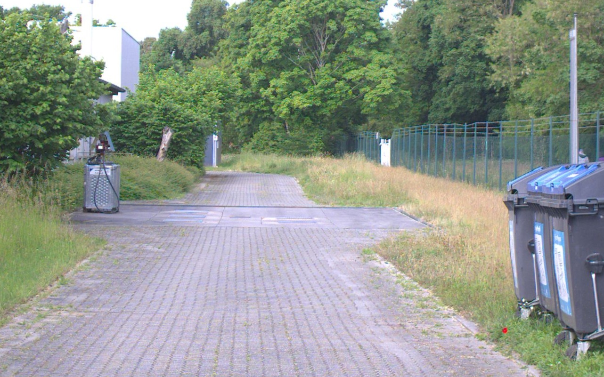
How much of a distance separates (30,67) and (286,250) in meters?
7.61

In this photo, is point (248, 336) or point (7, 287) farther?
point (7, 287)

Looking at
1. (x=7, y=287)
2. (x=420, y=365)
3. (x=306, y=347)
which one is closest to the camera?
(x=420, y=365)

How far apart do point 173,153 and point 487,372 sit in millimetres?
42796

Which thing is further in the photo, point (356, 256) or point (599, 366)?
point (356, 256)

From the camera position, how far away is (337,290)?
1907cm

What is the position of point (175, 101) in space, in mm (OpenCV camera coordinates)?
(-5642, -3844, 71861)

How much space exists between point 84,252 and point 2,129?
27.6ft

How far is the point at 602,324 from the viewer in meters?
11.1

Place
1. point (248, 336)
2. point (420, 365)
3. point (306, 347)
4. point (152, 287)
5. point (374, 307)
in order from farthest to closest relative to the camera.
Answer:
1. point (152, 287)
2. point (374, 307)
3. point (248, 336)
4. point (306, 347)
5. point (420, 365)

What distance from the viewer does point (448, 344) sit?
45.1 feet

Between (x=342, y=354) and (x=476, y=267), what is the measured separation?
8.97 m

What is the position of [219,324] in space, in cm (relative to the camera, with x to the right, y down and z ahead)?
(-76, 125, 1502)

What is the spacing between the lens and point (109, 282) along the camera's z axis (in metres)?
19.3

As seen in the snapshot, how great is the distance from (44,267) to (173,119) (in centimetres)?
4521

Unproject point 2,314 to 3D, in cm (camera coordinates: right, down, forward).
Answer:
(-264, 110, 1419)

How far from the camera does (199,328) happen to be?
48.0ft

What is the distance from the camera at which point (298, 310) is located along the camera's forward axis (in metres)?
16.6

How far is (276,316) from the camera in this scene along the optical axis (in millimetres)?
15815

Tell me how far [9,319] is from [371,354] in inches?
139

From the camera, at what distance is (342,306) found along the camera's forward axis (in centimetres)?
1710

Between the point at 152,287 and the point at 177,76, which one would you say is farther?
the point at 177,76

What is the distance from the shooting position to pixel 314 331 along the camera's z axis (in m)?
14.6
